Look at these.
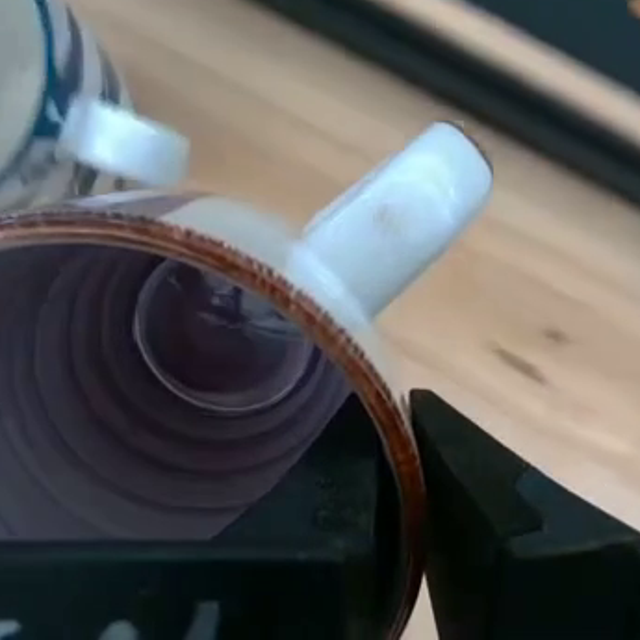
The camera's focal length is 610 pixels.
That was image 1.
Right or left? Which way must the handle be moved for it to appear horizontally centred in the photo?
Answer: right
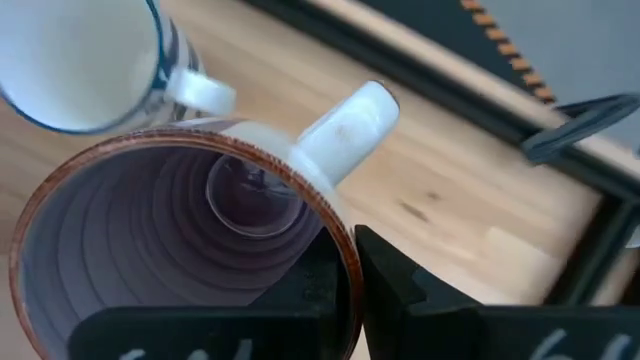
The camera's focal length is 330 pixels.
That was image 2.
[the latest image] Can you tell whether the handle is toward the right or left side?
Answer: left
